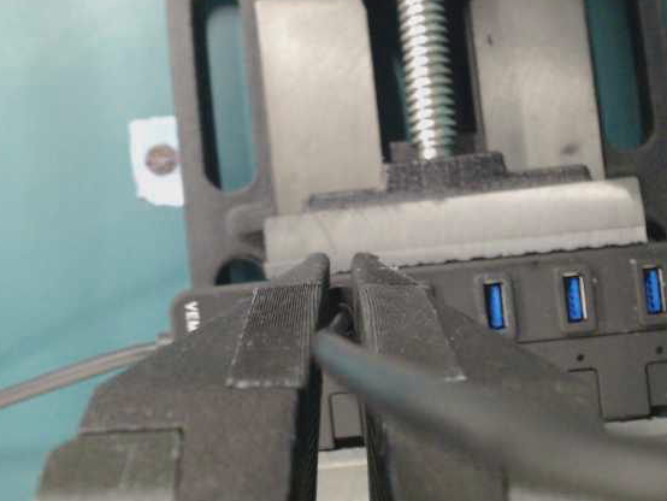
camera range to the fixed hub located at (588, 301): 20 centimetres
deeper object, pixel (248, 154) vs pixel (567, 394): Pixel (248, 154)
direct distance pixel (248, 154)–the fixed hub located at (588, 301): 12 centimetres
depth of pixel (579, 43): 23 centimetres
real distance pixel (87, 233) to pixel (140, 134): 4 centimetres
